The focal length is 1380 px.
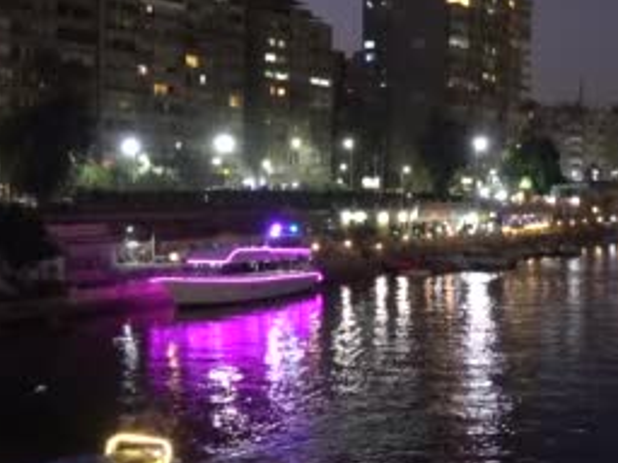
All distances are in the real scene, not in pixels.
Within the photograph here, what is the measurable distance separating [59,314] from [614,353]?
87.8ft

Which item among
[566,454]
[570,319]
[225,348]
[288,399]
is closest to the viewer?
[566,454]

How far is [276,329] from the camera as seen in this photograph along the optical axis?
68.3m

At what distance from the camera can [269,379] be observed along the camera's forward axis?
172ft

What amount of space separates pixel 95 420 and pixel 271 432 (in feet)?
19.8

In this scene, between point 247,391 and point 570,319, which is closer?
point 247,391

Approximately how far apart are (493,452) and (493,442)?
1314mm

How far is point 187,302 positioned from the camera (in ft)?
247

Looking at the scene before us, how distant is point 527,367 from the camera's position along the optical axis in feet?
182

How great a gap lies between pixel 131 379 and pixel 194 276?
84.6 feet

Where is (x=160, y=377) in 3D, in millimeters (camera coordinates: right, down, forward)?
(-5516, 5448, 52776)

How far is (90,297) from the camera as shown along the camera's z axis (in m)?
71.6

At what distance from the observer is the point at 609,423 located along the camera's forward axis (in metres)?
44.1

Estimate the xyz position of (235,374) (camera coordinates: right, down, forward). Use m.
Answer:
(-2.78, 5.47, 53.58)

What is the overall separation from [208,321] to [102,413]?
25.2 metres

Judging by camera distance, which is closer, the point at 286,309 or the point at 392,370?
the point at 392,370

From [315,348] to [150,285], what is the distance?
17500 mm

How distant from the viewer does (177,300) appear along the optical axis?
75076 millimetres

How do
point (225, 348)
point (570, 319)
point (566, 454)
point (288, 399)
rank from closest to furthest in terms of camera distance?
point (566, 454) → point (288, 399) → point (225, 348) → point (570, 319)

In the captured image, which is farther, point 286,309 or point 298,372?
point 286,309

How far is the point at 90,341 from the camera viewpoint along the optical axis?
205ft

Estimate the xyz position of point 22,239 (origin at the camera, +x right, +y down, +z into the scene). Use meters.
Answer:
(-14.19, 0.39, 70.52)

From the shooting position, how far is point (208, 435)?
4236 cm
